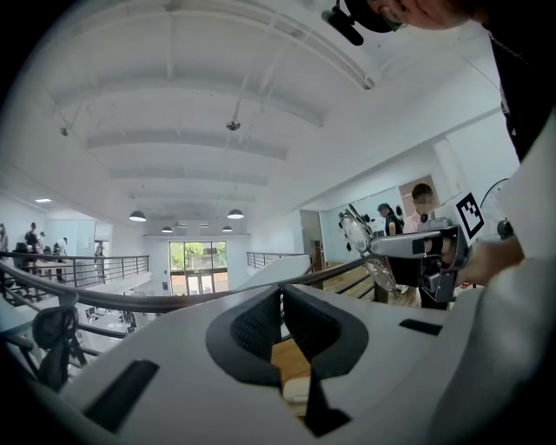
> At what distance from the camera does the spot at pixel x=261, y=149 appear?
123.1 in
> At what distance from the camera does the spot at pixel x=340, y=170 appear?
82.6 in
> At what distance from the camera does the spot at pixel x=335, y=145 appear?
81.9 in
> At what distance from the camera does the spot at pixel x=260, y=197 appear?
206.2 in
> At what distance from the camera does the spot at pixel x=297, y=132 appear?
104.6 in
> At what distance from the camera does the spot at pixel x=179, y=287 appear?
211.7 in
